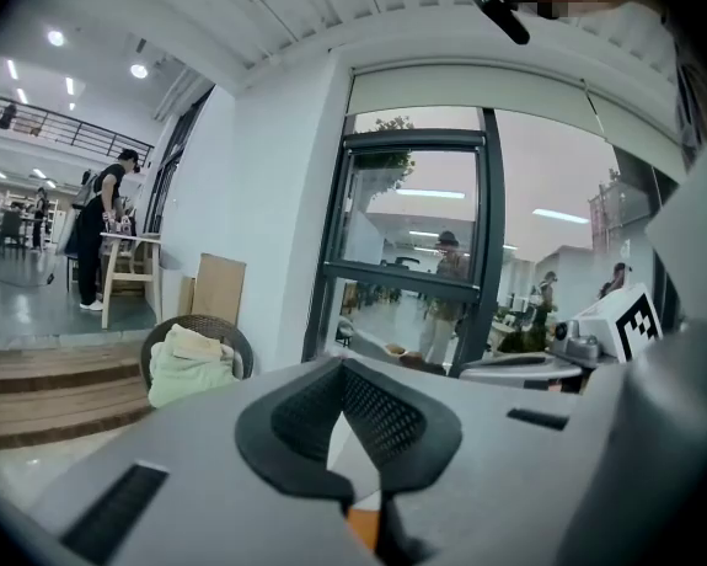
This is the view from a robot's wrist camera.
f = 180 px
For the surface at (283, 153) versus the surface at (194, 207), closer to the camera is the surface at (283, 153).
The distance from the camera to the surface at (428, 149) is 0.882 m.
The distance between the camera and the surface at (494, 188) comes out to 0.736 m.
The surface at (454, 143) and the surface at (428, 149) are 0.151 m apart.
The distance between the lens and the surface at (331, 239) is 1.089 m.
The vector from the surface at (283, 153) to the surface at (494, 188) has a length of 1.162 m.
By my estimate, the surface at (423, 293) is 0.918 m from the camera.
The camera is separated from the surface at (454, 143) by 0.801 m.
